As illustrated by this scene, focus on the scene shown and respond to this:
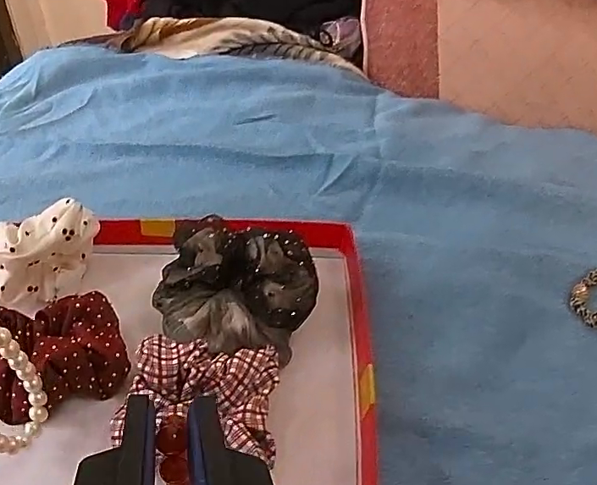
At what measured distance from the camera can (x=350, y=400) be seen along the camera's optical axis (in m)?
0.28

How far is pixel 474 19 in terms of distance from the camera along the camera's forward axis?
0.58 m

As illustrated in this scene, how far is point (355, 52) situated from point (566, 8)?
307 millimetres

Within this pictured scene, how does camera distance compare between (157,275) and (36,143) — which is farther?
(36,143)

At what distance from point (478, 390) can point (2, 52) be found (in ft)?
4.02

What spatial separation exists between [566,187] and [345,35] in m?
0.38

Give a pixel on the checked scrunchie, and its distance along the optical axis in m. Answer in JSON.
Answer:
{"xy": [232, 373], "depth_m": 0.247}

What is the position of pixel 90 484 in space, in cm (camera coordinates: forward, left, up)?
(8.1, 3.6, -4.4)

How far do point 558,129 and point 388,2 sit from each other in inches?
10.44

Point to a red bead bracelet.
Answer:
(173, 454)

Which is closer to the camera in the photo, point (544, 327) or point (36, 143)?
point (544, 327)

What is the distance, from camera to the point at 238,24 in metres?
0.67

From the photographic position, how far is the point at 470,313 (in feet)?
1.08

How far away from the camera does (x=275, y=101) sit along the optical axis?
580mm

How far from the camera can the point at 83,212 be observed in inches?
12.16

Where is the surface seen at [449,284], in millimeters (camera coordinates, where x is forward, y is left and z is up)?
(347, -105, -27)

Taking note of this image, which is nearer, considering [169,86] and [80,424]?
[80,424]

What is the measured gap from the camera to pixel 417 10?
1.978ft

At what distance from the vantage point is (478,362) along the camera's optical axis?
300 mm
